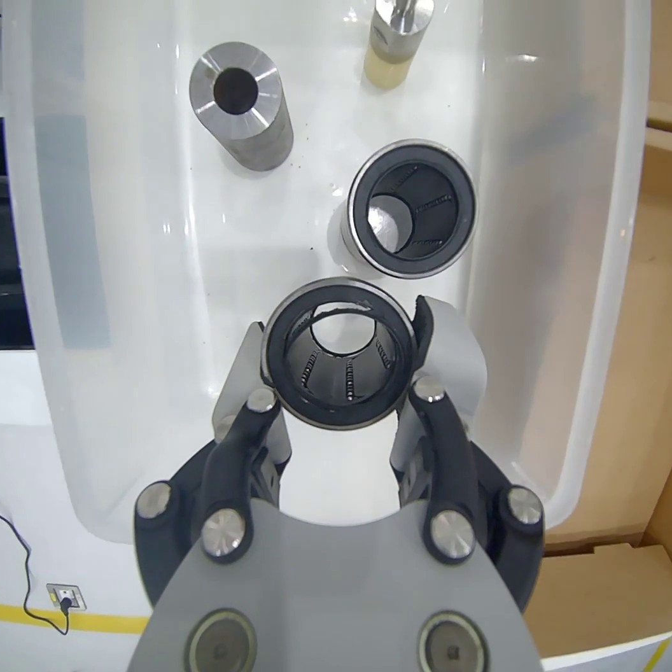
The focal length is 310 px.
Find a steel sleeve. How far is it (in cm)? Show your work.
Position in the image: (240, 105)
Edge pixels: (199, 118), (284, 97)
Size in the image = sqrt((284 - 199)**2 + (118 - 97)**2) = 88 px
Real size ~ 3.6 cm
Depth = focal length * real size / size in the image = 310 * 3.6 / 88 = 12.7 cm
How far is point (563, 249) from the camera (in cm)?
11.9
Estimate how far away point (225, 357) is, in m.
0.199
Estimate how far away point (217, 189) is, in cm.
17.5
